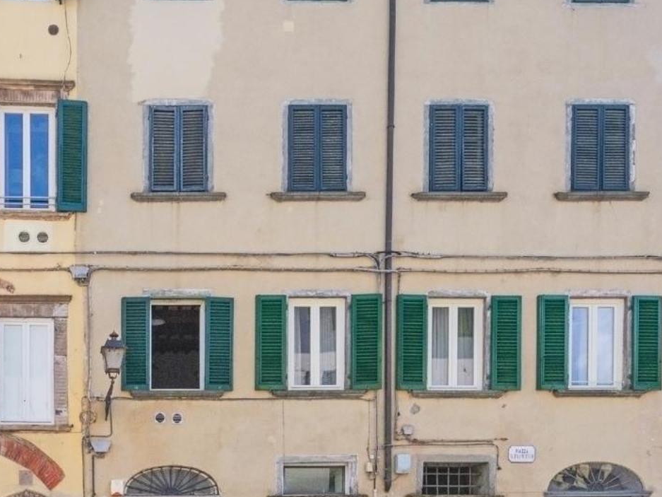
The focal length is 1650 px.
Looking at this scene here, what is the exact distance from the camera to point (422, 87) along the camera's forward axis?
29.2 m

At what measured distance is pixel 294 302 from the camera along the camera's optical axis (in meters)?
29.1

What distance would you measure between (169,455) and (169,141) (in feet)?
18.0

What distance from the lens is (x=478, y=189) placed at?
2924 centimetres

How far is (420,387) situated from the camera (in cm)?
2903

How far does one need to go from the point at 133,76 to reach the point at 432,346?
7.09 m

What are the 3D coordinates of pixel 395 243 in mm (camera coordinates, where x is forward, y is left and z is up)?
(29152, -1138, 88)

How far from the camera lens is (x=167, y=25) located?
29.0 metres

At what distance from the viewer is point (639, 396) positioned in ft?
96.4

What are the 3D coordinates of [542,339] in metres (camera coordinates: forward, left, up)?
(29.19, -3.75, -1.62)

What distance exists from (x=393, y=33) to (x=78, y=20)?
5.53 meters

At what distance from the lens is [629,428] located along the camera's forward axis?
96.4 feet

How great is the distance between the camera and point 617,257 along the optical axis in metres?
29.4

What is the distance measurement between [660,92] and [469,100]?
11.5 ft

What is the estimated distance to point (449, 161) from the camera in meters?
29.3

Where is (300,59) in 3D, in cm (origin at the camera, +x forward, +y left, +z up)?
(2910, 54, 334)

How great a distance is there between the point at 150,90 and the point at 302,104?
266cm

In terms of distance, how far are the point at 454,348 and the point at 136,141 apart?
6.70 meters
